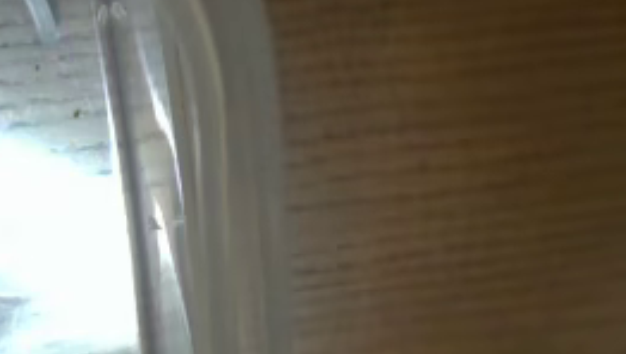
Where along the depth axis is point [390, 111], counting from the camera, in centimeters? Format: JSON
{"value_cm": 16.0}
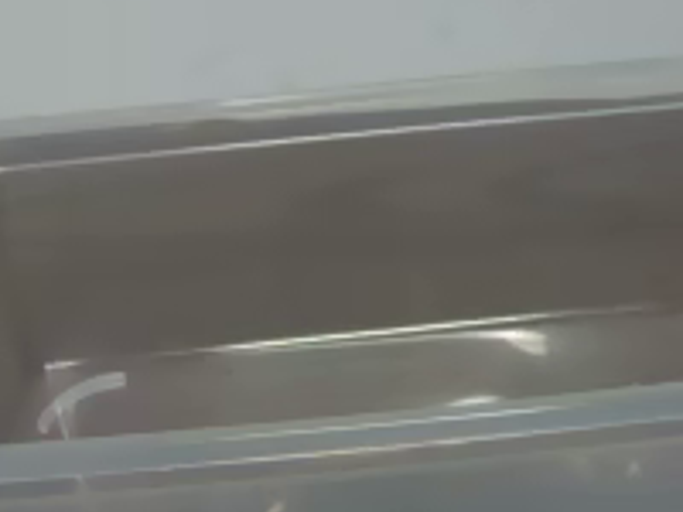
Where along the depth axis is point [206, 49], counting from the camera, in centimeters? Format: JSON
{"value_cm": 59.4}
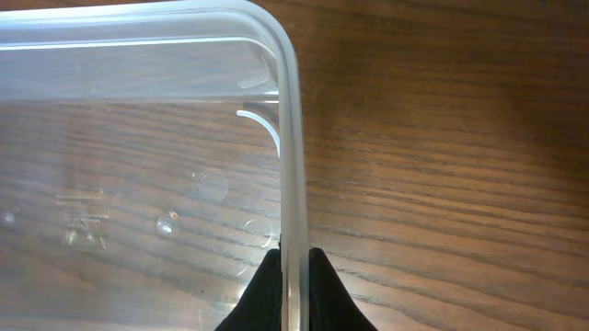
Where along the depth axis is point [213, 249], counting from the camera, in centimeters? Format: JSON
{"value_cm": 19.6}
